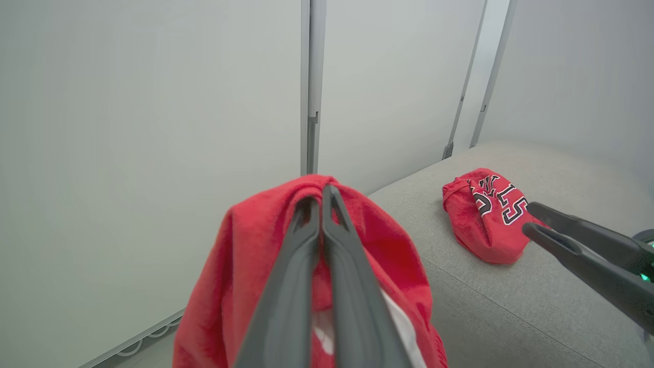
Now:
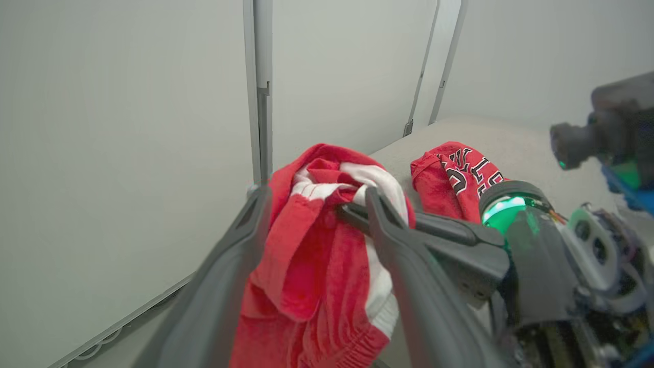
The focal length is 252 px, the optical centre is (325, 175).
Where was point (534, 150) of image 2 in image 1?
[575, 177]
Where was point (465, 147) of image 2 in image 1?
[493, 174]
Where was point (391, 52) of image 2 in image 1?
[430, 80]
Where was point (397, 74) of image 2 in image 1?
[437, 99]
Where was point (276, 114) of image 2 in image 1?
[322, 138]
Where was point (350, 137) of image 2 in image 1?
[388, 159]
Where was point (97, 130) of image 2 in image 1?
[190, 152]
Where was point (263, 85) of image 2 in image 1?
[313, 114]
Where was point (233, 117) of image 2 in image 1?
[287, 142]
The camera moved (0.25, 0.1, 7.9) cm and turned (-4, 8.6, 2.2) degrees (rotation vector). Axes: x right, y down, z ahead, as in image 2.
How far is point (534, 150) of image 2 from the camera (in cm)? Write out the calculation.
In image 1: (575, 177)
Lens distortion: too large to triangulate
Estimated depth ≈ 70.5 cm
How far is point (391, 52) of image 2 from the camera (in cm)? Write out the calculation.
In image 1: (430, 80)
Lens distortion: small
With the camera's turn undone = (430, 80) rotated by (4, -8.6, -2.2) degrees = (386, 61)
Shift in y = 61 - 52 = 9 px, too small to triangulate
Estimated depth ≈ 104.1 cm
